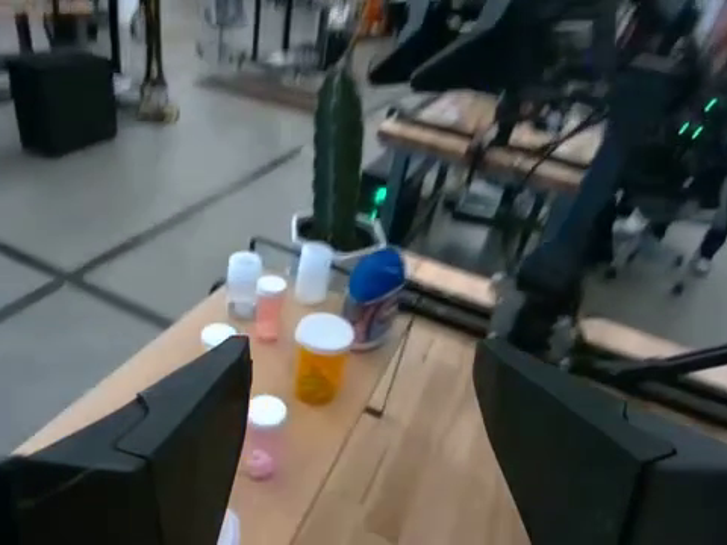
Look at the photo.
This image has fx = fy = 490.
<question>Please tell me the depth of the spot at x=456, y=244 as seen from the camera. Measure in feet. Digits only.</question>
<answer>9</answer>
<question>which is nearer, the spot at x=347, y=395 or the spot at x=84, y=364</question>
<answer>spot at x=347, y=395</answer>
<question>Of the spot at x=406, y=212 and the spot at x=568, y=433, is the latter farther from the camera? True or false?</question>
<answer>False.</answer>
